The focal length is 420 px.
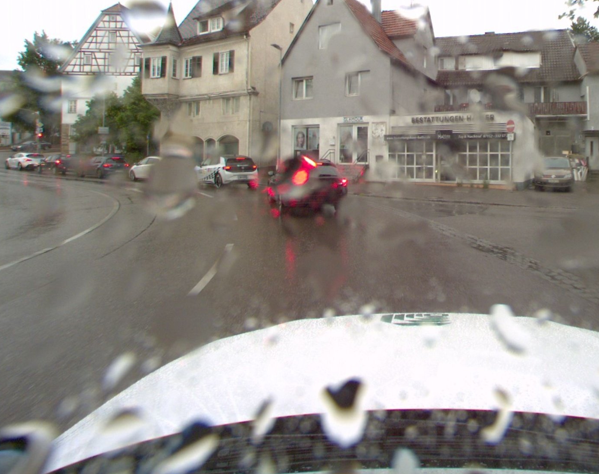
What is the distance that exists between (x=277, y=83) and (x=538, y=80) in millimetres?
18611

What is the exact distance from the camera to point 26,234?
10.9 meters

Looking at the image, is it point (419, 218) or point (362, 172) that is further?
point (362, 172)

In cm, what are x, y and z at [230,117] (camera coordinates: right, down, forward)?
(-448, -795, 2928)

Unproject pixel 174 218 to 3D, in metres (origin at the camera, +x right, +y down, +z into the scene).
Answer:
(-3.05, -0.55, 12.05)

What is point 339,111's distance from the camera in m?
23.6

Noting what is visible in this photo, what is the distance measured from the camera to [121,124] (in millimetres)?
42994

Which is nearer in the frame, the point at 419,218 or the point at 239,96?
the point at 419,218

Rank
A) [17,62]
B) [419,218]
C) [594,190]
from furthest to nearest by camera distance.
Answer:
[17,62] > [594,190] > [419,218]

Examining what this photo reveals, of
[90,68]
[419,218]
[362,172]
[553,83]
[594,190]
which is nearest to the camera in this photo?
[419,218]

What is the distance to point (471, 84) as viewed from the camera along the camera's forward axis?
27007 mm

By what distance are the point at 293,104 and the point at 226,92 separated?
5738 mm

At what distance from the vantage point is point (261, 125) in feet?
94.7

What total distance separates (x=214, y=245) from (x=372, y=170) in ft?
51.9

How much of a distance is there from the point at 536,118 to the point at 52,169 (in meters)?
35.3

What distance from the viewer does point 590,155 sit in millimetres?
24694

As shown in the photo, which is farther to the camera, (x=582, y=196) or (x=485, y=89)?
(x=485, y=89)

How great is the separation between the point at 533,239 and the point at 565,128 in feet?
77.1

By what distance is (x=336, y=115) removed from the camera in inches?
934

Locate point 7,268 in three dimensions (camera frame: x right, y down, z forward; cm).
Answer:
(-409, 34, 764)

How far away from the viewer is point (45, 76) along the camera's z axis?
246 feet

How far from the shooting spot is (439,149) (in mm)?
20280

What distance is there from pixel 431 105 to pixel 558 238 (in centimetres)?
2268
